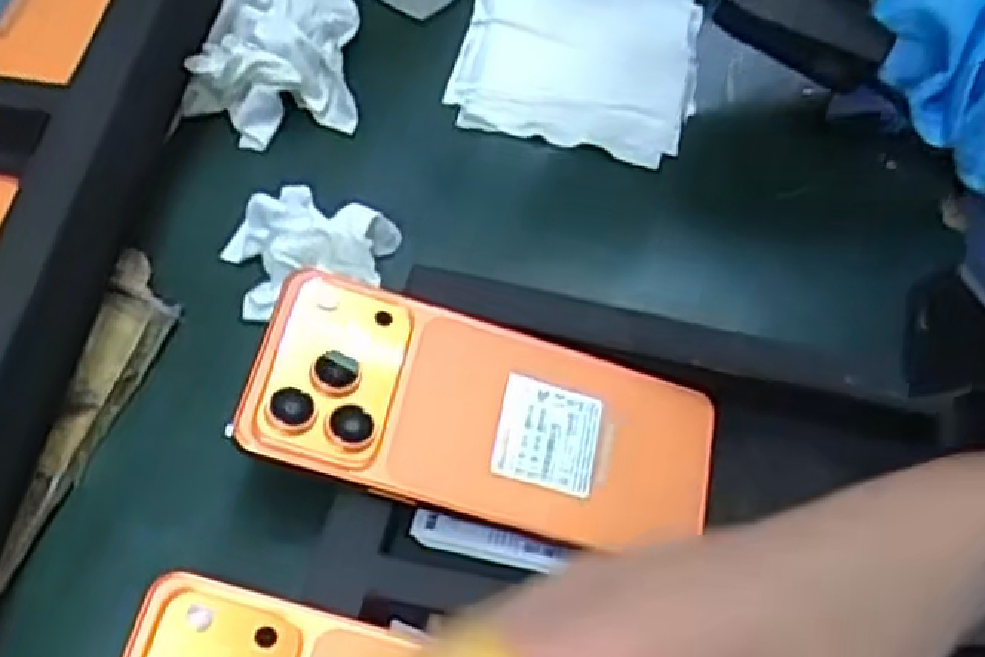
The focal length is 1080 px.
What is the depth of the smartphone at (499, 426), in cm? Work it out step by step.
Edge pixels: (256, 351), (708, 495)
True span across the line of sight ~ 16.8 cm
Apparent span = sqrt((708 - 256)**2 + (495 - 351)**2) = 474 px
Distance from the camera = focal length * true span / apparent span = 1080 * 16.8 / 474 = 38.3 cm
